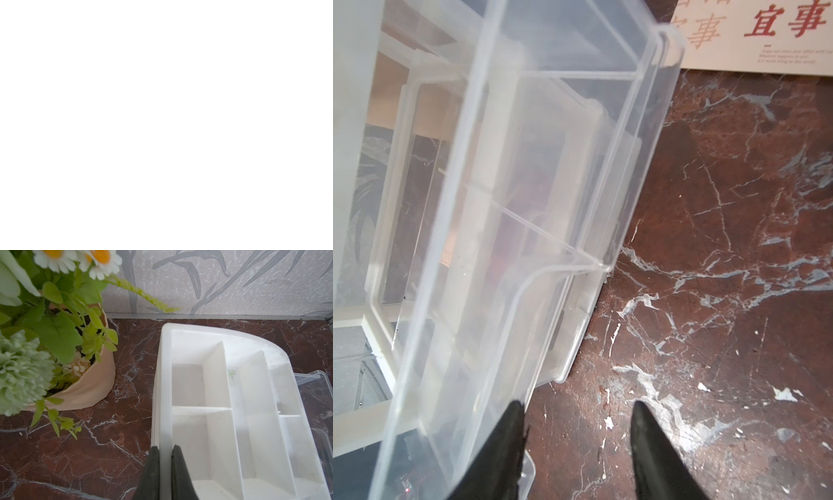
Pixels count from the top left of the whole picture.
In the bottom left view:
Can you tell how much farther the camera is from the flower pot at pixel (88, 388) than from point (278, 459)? roughly 76 millimetres
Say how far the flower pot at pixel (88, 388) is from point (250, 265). roughly 483 millimetres
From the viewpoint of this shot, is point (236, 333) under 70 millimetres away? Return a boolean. false
